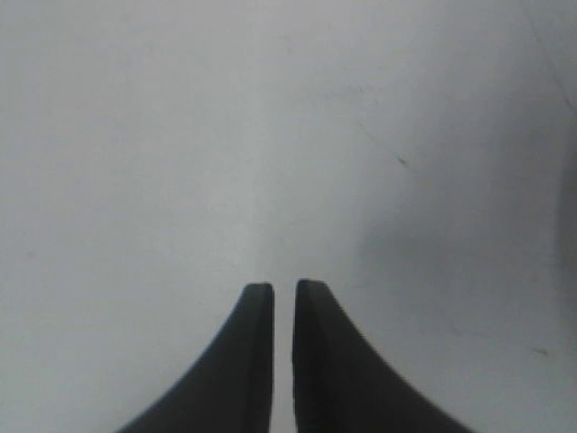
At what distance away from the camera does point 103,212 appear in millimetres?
217

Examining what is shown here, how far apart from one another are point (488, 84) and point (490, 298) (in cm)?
7.7

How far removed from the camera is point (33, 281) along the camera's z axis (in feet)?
0.736

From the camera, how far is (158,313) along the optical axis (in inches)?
8.55

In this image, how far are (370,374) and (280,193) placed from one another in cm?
12.9

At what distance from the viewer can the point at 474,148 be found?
193 millimetres

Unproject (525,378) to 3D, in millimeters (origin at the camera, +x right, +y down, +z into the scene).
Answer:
(84, 57, 198)

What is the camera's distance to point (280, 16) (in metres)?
0.200

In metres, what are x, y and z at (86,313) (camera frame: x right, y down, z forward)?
(-0.082, 0.039, 0.222)

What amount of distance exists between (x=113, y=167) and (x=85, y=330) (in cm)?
6.7

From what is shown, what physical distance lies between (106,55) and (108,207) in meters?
0.061

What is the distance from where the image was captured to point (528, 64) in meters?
0.188

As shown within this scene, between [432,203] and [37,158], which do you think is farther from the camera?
[37,158]

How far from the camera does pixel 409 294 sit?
20.2cm

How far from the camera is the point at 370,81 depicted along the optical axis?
197mm

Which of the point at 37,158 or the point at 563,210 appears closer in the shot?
the point at 563,210

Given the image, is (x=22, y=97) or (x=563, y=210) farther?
(x=22, y=97)

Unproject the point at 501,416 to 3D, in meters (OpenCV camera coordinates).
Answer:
(0.076, 0.071, 0.201)

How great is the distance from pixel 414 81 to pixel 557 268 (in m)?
0.083

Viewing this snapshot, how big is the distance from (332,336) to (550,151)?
0.443 feet

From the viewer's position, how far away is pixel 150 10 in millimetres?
207
